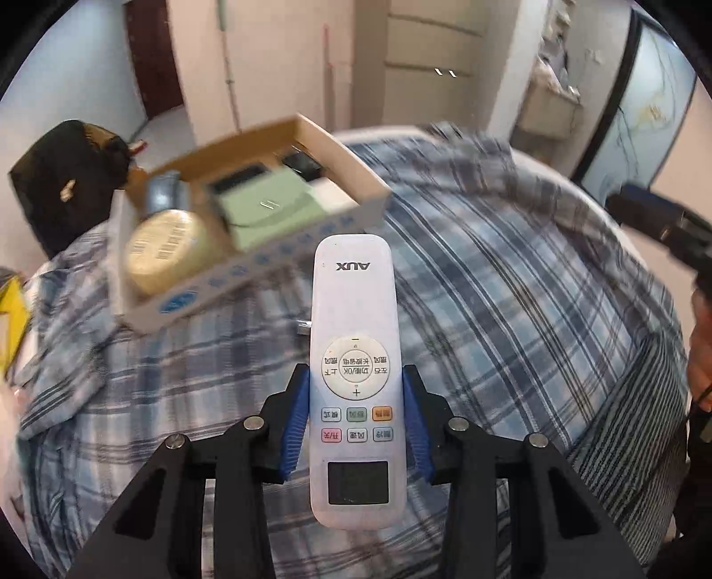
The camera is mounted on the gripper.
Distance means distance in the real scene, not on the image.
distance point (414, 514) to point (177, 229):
24.9 centimeters
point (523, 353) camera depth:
18.3 centimeters
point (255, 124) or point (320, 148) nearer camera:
point (320, 148)
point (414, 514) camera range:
12.4 centimeters
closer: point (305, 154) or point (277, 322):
point (277, 322)
